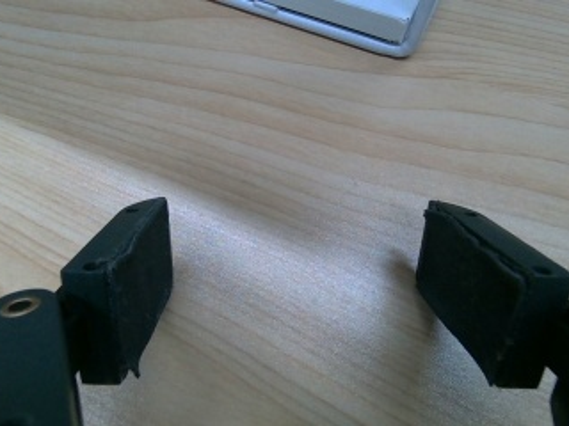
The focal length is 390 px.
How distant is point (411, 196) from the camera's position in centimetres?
12.1

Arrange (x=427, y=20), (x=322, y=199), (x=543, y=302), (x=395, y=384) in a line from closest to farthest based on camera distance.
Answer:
(x=543, y=302) < (x=395, y=384) < (x=322, y=199) < (x=427, y=20)

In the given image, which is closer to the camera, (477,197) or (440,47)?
(477,197)

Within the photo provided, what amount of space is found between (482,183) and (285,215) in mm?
63

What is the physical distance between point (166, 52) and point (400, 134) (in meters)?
0.093

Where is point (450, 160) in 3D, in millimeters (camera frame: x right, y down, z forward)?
(54, -17, 128)

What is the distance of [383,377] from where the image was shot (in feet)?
0.312

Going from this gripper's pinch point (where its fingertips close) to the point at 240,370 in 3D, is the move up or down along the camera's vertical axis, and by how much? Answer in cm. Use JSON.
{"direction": "down", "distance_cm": 3.2}

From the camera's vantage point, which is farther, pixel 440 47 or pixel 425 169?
pixel 440 47

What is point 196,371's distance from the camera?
9.3 centimetres

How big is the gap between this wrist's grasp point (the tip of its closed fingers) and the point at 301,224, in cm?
0.4

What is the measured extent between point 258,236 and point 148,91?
0.070 m

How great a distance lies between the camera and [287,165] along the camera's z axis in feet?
0.405

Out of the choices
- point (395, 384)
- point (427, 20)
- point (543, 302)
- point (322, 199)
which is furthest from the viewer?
point (427, 20)

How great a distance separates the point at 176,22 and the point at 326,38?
2.39 inches

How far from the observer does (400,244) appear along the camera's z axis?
11.3cm

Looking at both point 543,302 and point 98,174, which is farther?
point 98,174

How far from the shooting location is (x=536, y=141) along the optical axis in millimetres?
134

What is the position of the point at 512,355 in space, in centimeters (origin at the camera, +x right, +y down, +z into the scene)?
(3.9, 2.4, 6.8)

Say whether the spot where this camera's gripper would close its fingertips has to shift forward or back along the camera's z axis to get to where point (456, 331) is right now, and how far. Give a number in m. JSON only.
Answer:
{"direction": "back", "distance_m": 0.033}

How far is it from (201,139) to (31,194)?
5.5cm

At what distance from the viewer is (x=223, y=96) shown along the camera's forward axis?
0.136 meters

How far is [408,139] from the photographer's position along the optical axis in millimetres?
131

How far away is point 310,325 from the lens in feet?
0.328

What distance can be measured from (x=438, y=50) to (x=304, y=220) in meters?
0.093

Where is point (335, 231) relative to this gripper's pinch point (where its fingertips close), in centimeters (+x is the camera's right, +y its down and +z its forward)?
(1.2, -0.1, 0.1)

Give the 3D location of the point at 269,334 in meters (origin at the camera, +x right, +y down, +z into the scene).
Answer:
(-0.004, 0.031, 0.098)
